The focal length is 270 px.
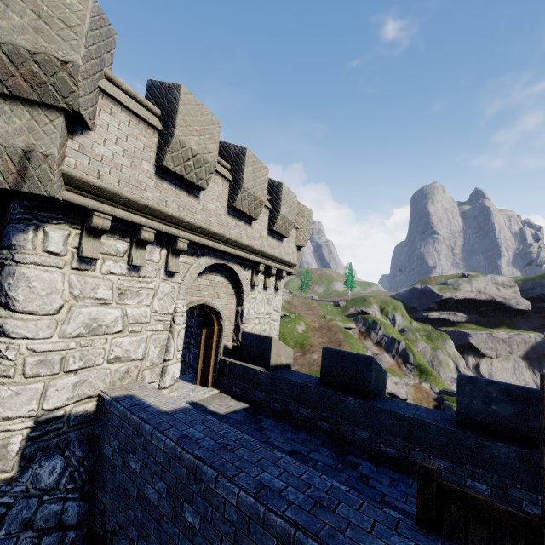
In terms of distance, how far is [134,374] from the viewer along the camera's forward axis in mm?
6176

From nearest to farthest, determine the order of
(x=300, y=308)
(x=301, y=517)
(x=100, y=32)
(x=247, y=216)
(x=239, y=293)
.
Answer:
(x=301, y=517) → (x=100, y=32) → (x=247, y=216) → (x=239, y=293) → (x=300, y=308)

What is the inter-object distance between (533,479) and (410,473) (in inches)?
74.9

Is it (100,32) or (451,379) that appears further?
(451,379)

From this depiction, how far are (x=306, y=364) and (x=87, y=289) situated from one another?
35.9 metres

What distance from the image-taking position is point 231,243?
8.42 m

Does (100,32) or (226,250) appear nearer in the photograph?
(100,32)

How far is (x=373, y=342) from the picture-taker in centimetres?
5397

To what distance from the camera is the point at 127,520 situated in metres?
4.28

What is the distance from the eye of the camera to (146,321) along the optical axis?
6.38m

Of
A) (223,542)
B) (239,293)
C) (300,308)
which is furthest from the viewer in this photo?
(300,308)

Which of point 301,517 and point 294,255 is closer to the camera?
point 301,517

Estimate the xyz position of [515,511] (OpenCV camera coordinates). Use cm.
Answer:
(213, 210, 239)

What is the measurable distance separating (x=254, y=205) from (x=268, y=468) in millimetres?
7003

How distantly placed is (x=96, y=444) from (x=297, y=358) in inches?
1471

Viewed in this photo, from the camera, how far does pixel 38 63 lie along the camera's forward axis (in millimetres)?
3924

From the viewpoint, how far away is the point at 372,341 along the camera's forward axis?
54.2 m

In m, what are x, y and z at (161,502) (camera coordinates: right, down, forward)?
(-1.56, 3.24, 3.83)

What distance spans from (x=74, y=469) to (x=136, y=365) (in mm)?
1989

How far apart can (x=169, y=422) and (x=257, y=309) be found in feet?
21.6

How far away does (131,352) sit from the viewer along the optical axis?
20.0 feet

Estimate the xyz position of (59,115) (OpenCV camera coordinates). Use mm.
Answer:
(-3272, -2410, 4180)

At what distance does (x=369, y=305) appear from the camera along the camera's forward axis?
69.8 m
